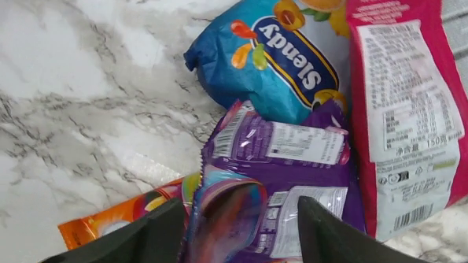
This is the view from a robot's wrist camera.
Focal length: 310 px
(1) What's the spacing between the jaw tips and the red-pink packet at column 409, row 106 (cm)?
Solution: 13.6
(2) Quick sanity check: is the blue chip bag at column 275, row 42 closer than 6.2 cm to the end effector tips? Answer yes or no.
Solution: no
(3) The purple packet at column 283, row 177: how far in front of the fingers, along the direction the hand points (cm)?
Solution: 3.9
(4) State the lateral offset of the purple packet at column 283, row 177 with respect to the gripper tips. (in cm)
Solution: right: 2.6
